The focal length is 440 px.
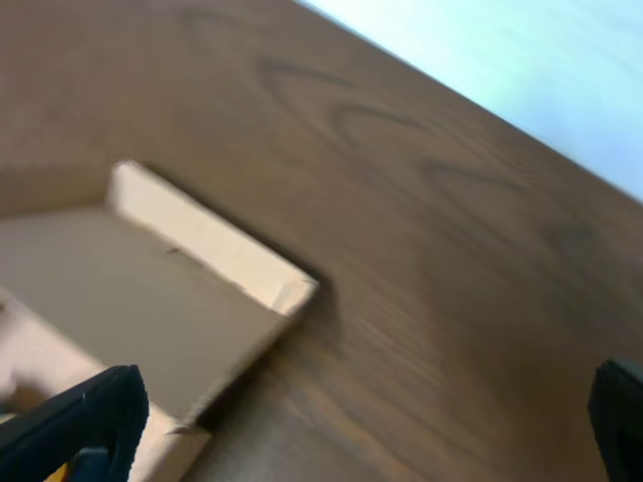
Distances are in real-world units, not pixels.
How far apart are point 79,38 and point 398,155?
13.66 inches

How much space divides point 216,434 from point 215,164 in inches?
8.95

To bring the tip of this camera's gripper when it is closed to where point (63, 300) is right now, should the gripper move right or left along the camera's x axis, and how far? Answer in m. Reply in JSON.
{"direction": "left", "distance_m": 0.162}

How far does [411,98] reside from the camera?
0.443m

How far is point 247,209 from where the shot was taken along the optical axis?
0.387 metres

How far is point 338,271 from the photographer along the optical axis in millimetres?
367

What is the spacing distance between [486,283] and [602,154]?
0.547 feet

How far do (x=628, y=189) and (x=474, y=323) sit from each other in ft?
0.685

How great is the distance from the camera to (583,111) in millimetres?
360

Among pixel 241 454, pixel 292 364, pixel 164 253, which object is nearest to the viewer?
pixel 241 454

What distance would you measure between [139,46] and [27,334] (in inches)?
11.67

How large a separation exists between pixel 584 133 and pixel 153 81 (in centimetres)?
41.4

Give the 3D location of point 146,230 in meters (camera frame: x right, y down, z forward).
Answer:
(-0.146, -0.008, 0.378)

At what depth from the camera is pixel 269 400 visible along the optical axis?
12.78 inches

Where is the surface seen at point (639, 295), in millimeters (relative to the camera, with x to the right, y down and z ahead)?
(284, 49, 364)

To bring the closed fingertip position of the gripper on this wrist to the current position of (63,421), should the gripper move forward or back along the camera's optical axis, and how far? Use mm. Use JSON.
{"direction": "back", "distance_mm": 19}

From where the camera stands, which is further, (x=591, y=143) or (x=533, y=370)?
(x=591, y=143)

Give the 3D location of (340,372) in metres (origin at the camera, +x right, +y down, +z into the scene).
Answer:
(0.016, 0.101, 0.334)

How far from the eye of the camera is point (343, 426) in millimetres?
319

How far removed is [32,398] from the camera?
32.2 centimetres

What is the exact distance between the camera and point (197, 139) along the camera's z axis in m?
0.415

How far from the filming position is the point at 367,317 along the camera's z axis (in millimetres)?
351

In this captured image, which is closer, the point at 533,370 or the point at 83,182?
the point at 533,370

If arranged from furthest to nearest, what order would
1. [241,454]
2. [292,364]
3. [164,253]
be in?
[164,253], [292,364], [241,454]

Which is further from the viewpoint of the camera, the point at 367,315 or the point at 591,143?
the point at 591,143

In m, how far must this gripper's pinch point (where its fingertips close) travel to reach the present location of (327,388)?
0.247

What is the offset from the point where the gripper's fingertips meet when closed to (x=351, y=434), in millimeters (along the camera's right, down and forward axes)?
(15, 107, 222)
